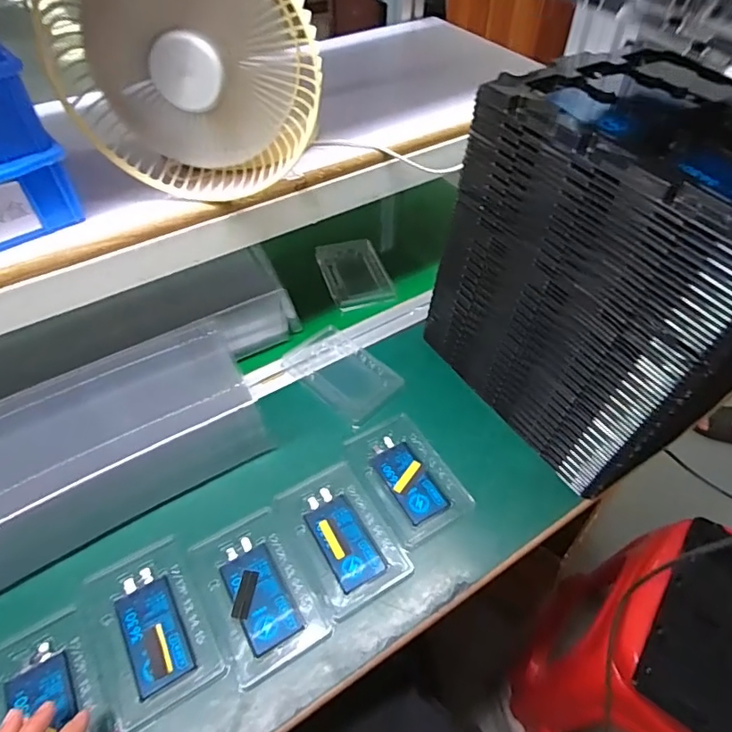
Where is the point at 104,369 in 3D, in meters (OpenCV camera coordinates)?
(-0.257, 0.003, 0.496)

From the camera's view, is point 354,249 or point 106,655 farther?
point 354,249

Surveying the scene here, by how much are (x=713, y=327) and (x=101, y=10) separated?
48.1 cm

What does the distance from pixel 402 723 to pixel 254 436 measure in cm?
31.0

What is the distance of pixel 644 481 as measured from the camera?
3.451 feet

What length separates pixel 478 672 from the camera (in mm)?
1017

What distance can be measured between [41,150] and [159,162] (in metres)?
0.094

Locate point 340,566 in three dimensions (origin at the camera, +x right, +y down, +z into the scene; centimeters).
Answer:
(-2.3, 18.2, 45.6)

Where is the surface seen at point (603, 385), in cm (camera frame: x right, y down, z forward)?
(20.5, 1.7, 43.4)

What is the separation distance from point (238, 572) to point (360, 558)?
0.359 ft

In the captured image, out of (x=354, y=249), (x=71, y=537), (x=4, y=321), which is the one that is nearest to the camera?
(x=4, y=321)

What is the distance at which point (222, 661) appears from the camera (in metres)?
0.408

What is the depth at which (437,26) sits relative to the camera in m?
0.724

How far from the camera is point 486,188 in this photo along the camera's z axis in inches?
17.97

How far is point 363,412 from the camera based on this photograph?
1.867ft

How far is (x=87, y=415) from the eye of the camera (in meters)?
0.476

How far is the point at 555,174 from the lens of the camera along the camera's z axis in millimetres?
390

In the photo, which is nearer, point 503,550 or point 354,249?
point 503,550

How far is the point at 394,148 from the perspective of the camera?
0.520 m

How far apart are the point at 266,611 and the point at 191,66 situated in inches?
17.00

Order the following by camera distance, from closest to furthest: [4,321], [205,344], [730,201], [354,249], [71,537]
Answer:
[730,201] → [4,321] → [71,537] → [205,344] → [354,249]

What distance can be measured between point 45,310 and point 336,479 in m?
0.301

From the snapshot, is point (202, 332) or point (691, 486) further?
point (691, 486)
